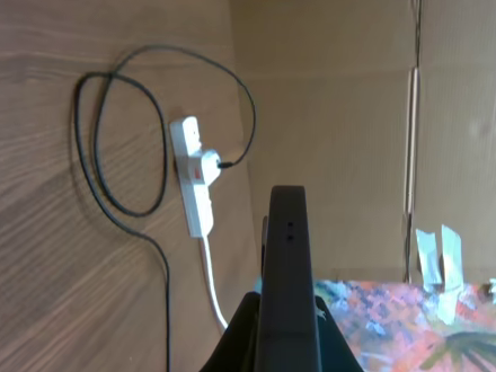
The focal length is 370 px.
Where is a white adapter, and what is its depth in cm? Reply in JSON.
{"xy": [196, 162], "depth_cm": 58.1}
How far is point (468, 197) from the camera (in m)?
0.968
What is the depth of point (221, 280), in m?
0.788
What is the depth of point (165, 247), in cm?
55.3
